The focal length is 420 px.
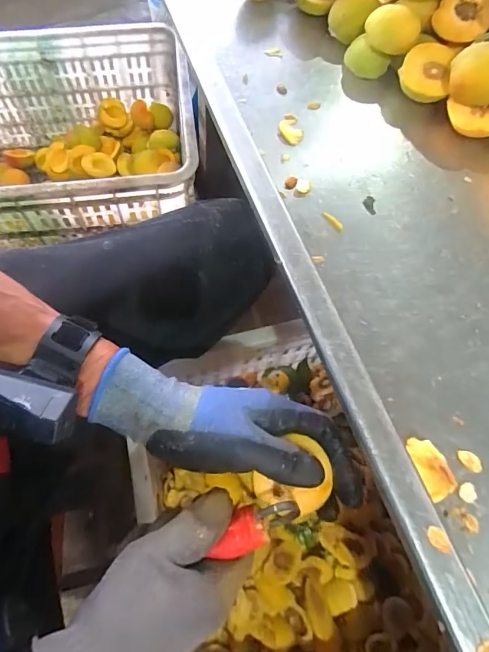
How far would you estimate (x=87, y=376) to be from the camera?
0.981 ft

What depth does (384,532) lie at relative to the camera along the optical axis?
1.824ft

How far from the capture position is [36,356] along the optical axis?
0.966 ft

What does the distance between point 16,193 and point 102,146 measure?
0.313 m

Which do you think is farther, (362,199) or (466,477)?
(362,199)

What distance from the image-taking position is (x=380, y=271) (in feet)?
1.250

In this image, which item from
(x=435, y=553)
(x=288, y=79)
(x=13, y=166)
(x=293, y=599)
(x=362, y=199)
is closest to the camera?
(x=435, y=553)

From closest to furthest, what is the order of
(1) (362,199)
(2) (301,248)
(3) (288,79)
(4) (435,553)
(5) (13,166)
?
(4) (435,553), (2) (301,248), (1) (362,199), (3) (288,79), (5) (13,166)

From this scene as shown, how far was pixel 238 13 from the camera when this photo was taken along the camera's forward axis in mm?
497

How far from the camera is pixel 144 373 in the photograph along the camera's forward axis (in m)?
0.308

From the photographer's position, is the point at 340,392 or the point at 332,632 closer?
the point at 340,392

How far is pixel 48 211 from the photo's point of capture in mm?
583

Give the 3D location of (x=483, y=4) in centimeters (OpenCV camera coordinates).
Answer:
(24.8, -34.1, 41.4)

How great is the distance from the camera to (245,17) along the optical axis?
1.624 ft

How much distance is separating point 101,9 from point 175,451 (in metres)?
1.354

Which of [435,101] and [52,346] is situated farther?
[435,101]

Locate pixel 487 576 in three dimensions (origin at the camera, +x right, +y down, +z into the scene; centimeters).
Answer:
(14.6, 14.8, 31.7)

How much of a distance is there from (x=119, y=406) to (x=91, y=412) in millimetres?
22

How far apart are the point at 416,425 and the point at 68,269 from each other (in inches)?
12.03

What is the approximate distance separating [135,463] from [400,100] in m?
0.478

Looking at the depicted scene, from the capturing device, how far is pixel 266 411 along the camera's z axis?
311 mm

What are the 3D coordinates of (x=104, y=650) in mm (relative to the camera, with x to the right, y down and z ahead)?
(-79, 168, 254)

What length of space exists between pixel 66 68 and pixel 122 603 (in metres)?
0.800
